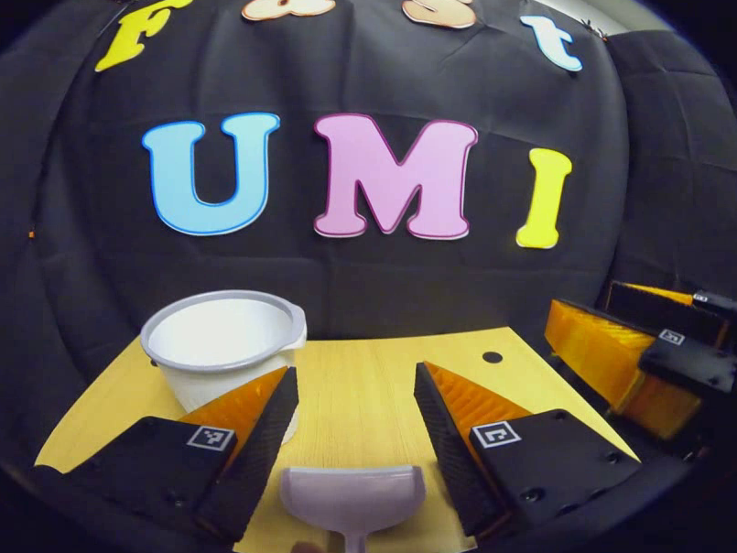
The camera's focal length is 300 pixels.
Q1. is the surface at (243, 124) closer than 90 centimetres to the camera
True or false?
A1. True.

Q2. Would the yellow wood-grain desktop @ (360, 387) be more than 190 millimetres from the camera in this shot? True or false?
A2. True.

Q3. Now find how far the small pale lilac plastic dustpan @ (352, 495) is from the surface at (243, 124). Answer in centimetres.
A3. Approximately 60.9 centimetres.

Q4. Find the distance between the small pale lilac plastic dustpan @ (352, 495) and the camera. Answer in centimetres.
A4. About 23.5 centimetres from the camera.

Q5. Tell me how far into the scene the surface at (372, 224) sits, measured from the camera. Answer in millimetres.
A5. 501 millimetres.

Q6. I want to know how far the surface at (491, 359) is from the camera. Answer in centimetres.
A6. 53.0 centimetres or so.

